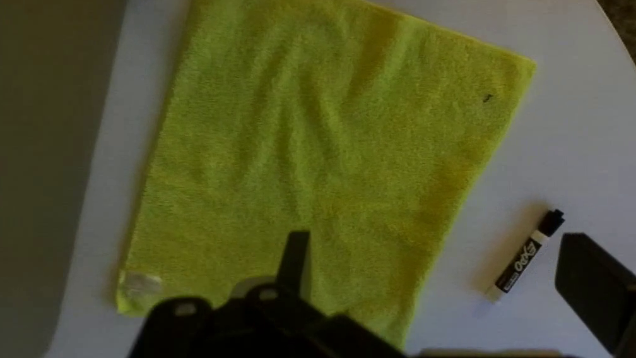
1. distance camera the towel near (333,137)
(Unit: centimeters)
43.6
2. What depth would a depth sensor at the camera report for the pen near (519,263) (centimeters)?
47.9
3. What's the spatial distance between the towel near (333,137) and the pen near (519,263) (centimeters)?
24.1
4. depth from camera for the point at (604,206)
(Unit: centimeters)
46.5
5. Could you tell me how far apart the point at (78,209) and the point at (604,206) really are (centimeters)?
52.6
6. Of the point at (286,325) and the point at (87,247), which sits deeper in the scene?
point at (87,247)
